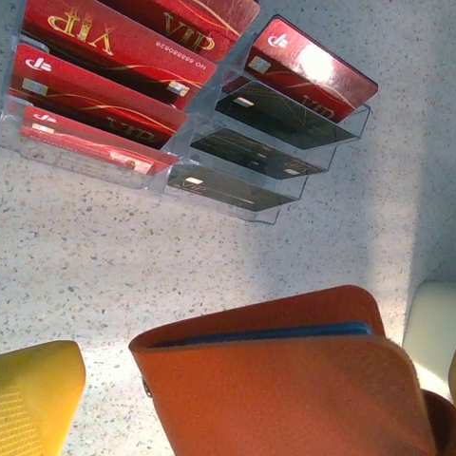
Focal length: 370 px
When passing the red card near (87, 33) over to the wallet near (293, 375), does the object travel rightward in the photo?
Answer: yes
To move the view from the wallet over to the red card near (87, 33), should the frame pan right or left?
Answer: left
